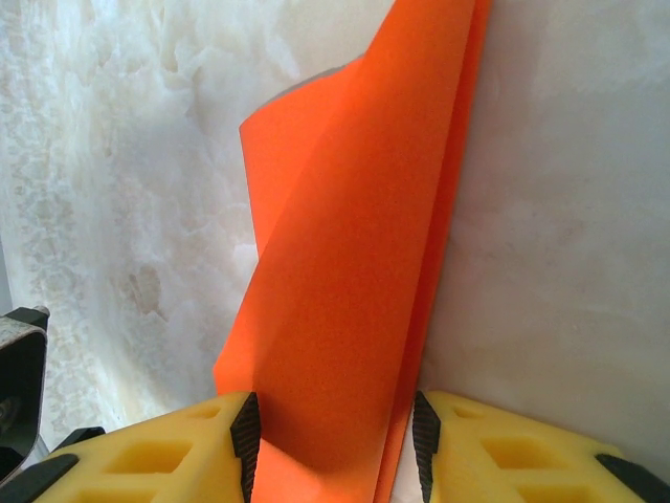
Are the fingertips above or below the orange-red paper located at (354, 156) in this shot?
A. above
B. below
B.
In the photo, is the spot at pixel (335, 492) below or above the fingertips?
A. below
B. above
A.
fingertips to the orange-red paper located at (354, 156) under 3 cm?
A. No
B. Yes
A.
